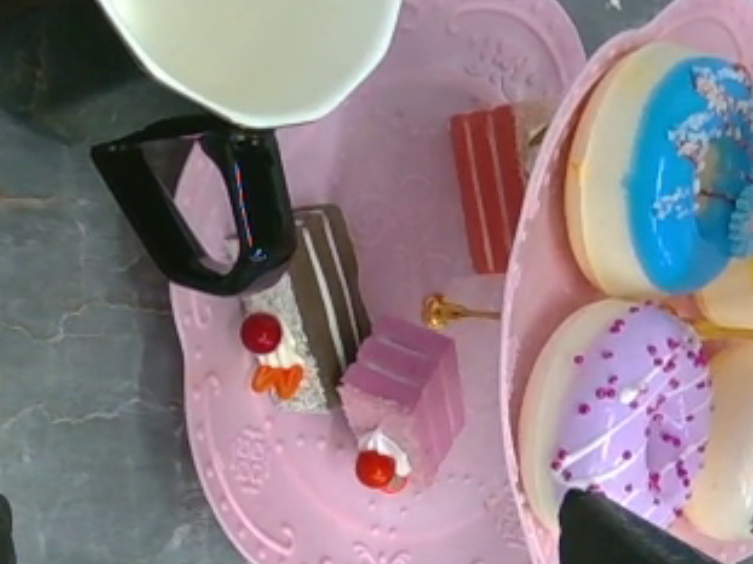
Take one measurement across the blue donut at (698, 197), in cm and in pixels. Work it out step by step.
Real span ≈ 5.9 cm
Opposite edges: (692, 59), (700, 286)
Span in pixels = √((700 − 692)² + (286 − 59)²) = 227 px
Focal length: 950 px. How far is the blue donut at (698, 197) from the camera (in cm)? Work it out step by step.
Distance = focal length × real span ÷ span in pixels = 950 × 5.9 ÷ 227 = 24.7 cm
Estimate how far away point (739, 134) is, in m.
0.251
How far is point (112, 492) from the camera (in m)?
0.309
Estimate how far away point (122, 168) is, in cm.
25.7
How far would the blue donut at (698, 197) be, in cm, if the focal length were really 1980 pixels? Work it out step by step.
Distance = focal length × real span ÷ span in pixels = 1980 × 5.9 ÷ 227 = 51.5 cm
